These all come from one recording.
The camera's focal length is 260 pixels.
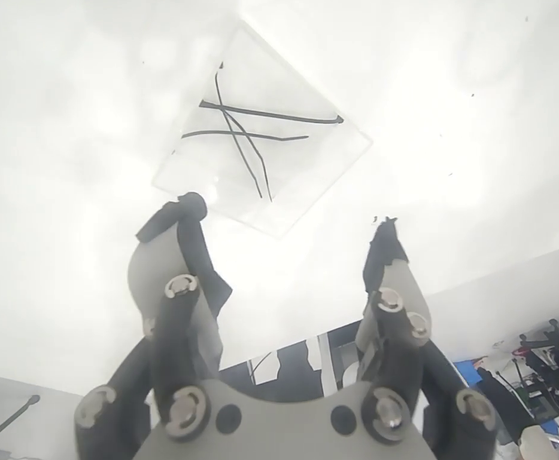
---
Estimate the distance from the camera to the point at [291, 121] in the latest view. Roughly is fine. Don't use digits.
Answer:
eighteen centimetres
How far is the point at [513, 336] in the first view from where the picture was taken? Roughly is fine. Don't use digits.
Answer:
two hundred ninety-one centimetres
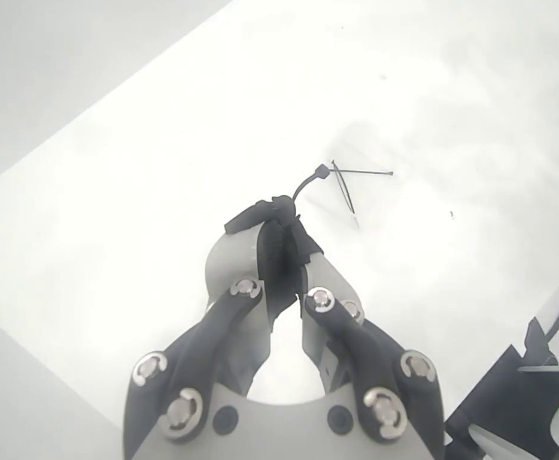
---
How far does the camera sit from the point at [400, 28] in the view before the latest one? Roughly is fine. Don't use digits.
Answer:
sixteen centimetres
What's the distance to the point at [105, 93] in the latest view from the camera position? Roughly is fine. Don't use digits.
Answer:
thirty-one centimetres
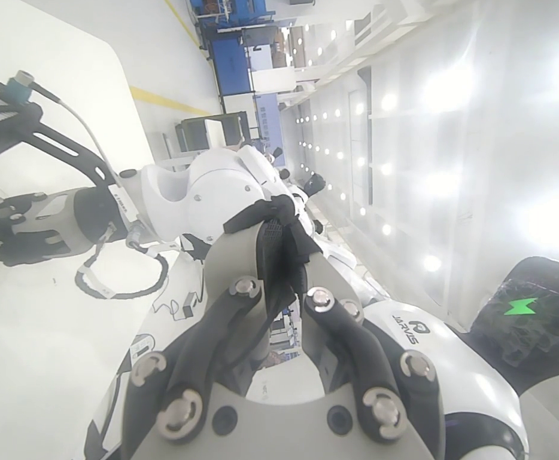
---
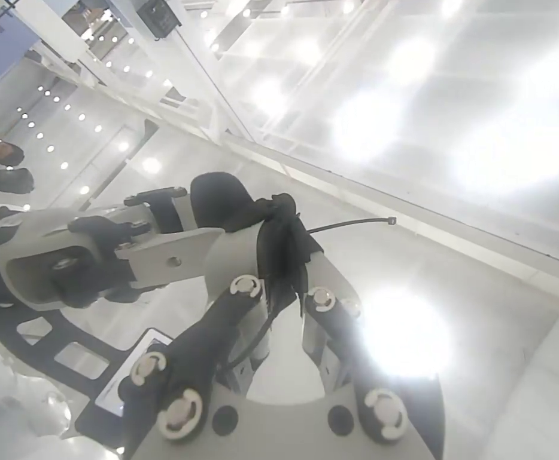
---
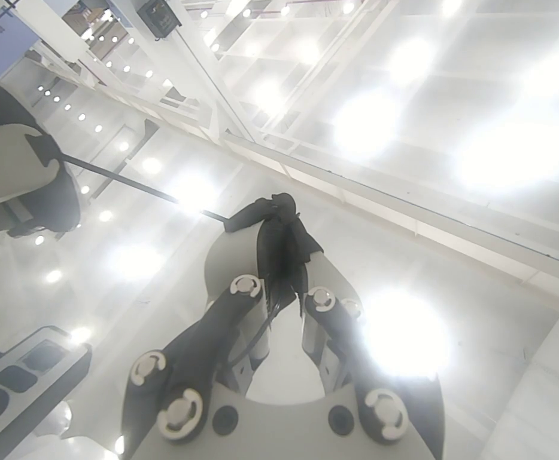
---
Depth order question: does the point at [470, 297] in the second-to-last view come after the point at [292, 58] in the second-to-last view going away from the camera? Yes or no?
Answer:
no
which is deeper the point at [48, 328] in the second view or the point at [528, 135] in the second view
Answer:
the point at [528, 135] in the second view
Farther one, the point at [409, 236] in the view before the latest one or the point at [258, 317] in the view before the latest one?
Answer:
the point at [409, 236] in the view before the latest one
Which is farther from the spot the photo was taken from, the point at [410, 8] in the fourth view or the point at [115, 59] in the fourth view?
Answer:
the point at [115, 59] in the fourth view
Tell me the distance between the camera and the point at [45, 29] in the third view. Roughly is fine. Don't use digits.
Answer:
forty-seven centimetres
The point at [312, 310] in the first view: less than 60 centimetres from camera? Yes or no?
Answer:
yes
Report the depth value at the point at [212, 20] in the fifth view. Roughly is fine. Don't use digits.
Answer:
five hundred eighty-one centimetres
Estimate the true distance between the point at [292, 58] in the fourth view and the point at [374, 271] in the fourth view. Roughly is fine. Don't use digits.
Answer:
four hundred sixty-three centimetres
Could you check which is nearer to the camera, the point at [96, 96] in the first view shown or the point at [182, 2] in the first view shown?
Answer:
the point at [182, 2] in the first view shown
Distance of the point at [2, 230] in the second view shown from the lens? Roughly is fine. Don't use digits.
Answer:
twenty-nine centimetres
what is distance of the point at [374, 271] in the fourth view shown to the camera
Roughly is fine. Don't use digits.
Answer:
four hundred seventy-six centimetres
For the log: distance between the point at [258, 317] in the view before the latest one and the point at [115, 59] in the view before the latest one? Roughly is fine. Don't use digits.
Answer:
eight hundred twelve centimetres
